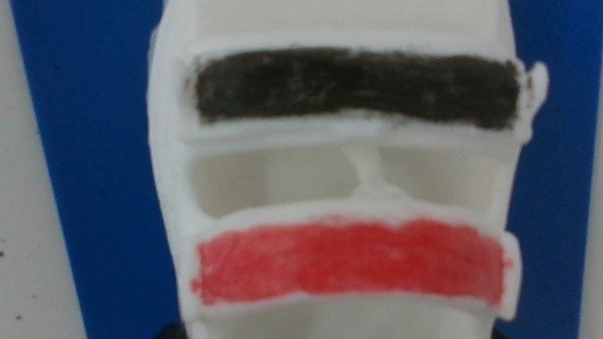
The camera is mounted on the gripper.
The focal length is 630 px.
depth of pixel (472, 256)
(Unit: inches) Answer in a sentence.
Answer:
Pixel (472, 256) has a depth from the camera of 3.3 inches.
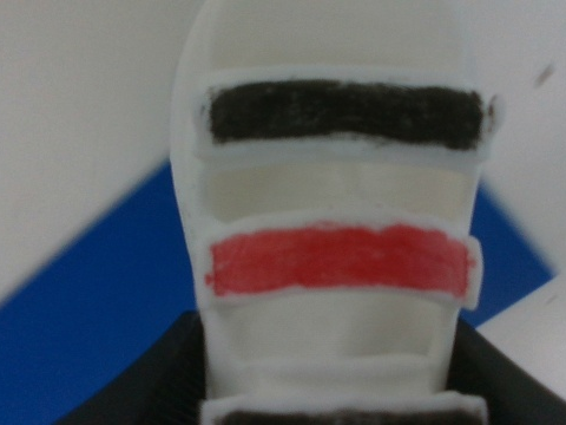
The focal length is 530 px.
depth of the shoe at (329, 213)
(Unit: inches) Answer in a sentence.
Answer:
The shoe at (329, 213) has a depth from the camera of 3.2 inches.
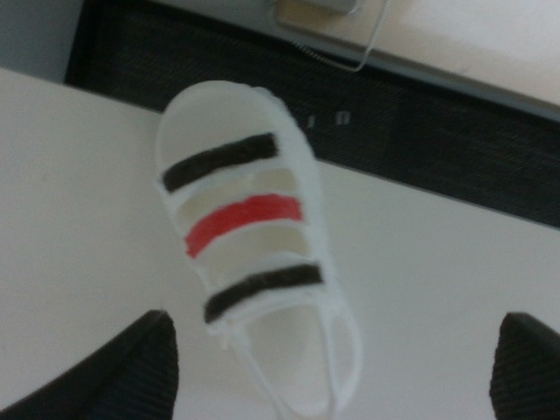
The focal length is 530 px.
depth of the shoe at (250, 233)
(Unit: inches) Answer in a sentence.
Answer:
The shoe at (250, 233) has a depth from the camera of 6.9 inches.
